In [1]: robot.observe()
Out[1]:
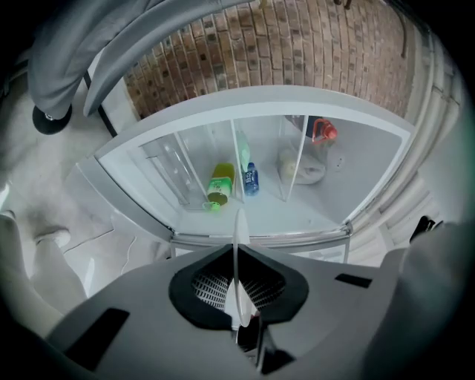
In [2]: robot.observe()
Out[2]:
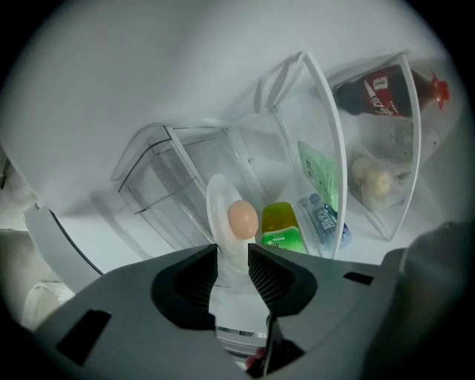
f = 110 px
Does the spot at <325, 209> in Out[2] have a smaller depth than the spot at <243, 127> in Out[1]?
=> Yes
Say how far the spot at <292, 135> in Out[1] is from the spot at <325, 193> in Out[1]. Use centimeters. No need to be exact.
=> 33 cm
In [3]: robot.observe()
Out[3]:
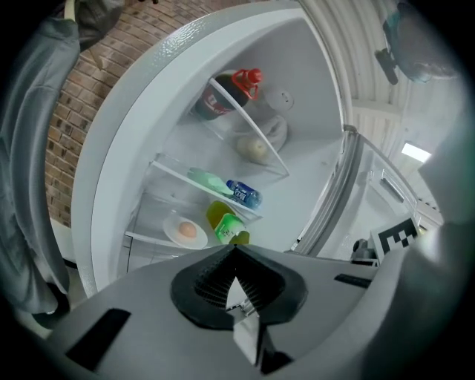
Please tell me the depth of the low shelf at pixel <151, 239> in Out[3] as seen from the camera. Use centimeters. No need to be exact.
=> 21 cm
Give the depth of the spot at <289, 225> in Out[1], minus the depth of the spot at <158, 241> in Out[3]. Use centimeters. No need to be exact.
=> 20 cm
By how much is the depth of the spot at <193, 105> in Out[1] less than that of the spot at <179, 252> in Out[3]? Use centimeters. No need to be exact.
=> 14 cm
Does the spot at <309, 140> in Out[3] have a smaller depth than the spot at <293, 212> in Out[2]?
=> No
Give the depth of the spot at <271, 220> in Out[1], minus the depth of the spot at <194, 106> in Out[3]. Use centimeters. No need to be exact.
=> 14 cm
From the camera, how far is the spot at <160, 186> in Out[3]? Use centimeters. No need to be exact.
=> 43 cm
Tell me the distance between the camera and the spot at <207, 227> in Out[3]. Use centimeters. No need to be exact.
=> 51 cm
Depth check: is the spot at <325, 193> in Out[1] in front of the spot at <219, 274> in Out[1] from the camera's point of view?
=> No
